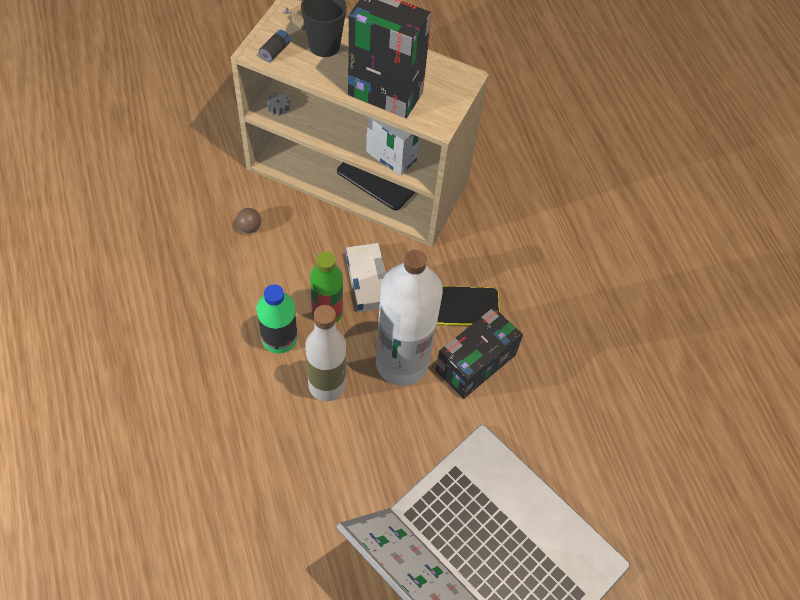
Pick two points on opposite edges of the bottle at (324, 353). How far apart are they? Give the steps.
Actual size ≈ 5.7 cm
Endpoints: (306, 353), (345, 353)
Size in pixels = 345 − 306 = 39 px
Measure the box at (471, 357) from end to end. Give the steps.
Actual size ≈ 13.9 cm
Endpoints: (445, 380), (511, 324)
Size in pixels = √((511 − 445)² + (380 − 324)²) = 87 px
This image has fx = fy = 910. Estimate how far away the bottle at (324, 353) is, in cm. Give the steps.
Distance from the camera = focal length × actual size / size in pixels = 910 × 5.7 / 39 = 133.0 cm
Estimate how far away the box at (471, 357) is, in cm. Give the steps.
Distance from the camera = focal length × actual size / size in pixels = 910 × 13.9 / 87 = 145.4 cm
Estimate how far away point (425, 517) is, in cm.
135.2
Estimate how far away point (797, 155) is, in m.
1.765
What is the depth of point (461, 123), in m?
1.399
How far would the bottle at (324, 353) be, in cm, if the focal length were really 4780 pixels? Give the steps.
Distance from the camera = focal length × actual size / size in pixels = 4780 × 5.7 / 39 = 698.6 cm
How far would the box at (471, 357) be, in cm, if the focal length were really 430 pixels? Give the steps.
Distance from the camera = focal length × actual size / size in pixels = 430 × 13.9 / 87 = 68.7 cm
